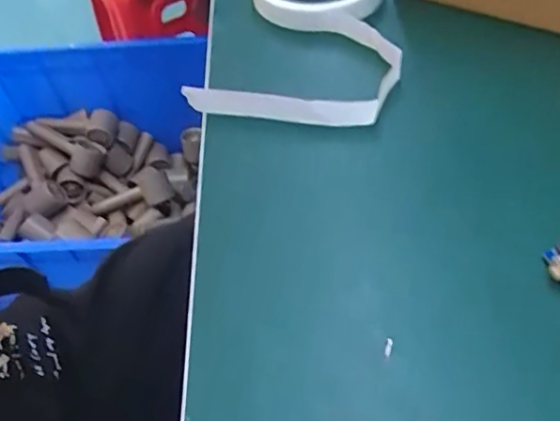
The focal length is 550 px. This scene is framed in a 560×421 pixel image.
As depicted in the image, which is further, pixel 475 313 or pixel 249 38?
pixel 249 38

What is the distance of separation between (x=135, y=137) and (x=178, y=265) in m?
0.80

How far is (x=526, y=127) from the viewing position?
12.86 inches

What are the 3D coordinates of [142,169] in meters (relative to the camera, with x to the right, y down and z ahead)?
(-0.278, -0.082, 1.124)

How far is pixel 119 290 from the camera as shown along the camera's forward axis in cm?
38.2

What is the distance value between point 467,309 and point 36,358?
0.28m

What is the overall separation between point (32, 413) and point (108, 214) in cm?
71.8

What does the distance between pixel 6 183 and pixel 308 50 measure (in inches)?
33.09

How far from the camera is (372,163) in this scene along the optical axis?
1.076ft

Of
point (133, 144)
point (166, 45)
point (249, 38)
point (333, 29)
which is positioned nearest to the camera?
point (333, 29)

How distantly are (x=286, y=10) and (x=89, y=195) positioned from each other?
30.80 inches

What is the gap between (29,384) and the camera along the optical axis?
13.61 inches

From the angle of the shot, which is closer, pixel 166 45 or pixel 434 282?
pixel 434 282

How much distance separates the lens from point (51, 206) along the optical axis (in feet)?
3.23

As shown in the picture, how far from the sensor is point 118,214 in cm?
103.2

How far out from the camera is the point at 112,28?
106.1 cm

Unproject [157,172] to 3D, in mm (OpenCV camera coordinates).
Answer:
(-239, -73, 1083)

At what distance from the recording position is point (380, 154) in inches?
12.64

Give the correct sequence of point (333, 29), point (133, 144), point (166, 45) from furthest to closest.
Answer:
point (133, 144)
point (166, 45)
point (333, 29)

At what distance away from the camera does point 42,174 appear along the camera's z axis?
1043 mm

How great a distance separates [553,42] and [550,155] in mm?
68

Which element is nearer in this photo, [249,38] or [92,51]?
[249,38]

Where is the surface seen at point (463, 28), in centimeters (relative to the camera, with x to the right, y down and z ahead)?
(11.4, -11.2, 34.2)
